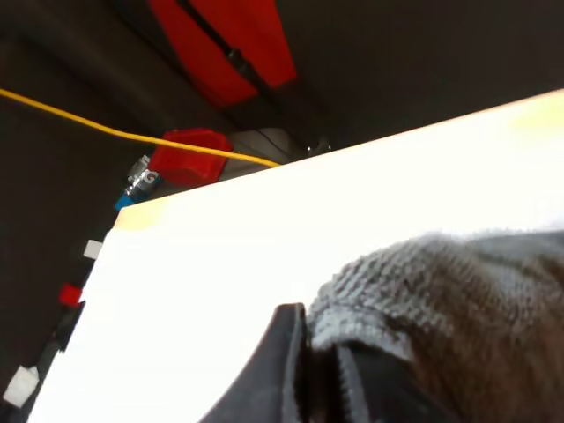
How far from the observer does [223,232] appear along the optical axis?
0.638m

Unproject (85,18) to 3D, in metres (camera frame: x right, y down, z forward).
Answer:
(-0.344, -0.341, 0.919)

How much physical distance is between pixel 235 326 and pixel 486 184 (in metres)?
0.276

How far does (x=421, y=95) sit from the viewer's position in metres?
1.037

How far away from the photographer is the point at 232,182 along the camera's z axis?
667mm

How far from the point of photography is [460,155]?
1.536 ft

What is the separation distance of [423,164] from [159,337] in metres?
0.346

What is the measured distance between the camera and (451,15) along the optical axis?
2.813 feet

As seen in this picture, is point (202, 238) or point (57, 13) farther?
point (57, 13)

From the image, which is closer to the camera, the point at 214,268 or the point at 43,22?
the point at 214,268

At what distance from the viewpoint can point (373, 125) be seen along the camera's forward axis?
1.156 meters

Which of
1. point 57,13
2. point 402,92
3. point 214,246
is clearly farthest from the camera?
point 402,92

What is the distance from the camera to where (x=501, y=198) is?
0.429 meters

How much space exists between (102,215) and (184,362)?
1.755 ft

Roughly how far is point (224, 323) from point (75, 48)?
623mm

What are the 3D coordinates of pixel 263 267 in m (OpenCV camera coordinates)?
(-0.027, 0.051, 0.568)

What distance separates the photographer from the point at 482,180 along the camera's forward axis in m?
0.442

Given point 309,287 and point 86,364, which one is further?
point 86,364

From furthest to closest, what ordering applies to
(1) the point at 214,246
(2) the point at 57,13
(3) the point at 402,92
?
(3) the point at 402,92, (2) the point at 57,13, (1) the point at 214,246

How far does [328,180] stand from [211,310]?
0.616ft

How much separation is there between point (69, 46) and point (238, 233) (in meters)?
0.536

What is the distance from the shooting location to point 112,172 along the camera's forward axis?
104.3cm

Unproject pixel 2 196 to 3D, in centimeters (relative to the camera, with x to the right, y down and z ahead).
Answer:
(-45.9, -3.8, 86.8)
